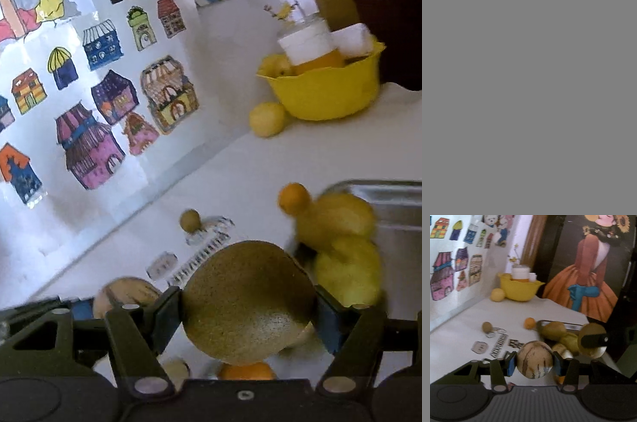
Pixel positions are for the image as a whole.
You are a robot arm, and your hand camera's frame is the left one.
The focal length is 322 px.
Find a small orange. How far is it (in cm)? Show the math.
Location: (294, 198)
Edges: (280, 209), (306, 189)
Size in pixels = √((306 - 280)² + (209 - 189)²) = 33 px
Physical size ≈ 3.5 cm
Depth = focal length × physical size / size in pixels = 322 × 3.5 / 33 = 34.2 cm
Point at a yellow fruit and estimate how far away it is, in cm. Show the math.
Location: (267, 118)
Edges: (251, 129), (285, 109)
Size in pixels = √((285 - 251)² + (129 - 109)²) = 39 px
Physical size ≈ 6.3 cm
Depth = focal length × physical size / size in pixels = 322 × 6.3 / 39 = 52.0 cm
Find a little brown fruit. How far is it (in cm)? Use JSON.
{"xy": [190, 220], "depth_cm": 37.9}
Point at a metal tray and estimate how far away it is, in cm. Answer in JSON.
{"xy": [414, 195], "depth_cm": 28.8}
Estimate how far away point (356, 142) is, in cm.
41.6
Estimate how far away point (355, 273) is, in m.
0.204
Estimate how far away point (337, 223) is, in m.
0.251
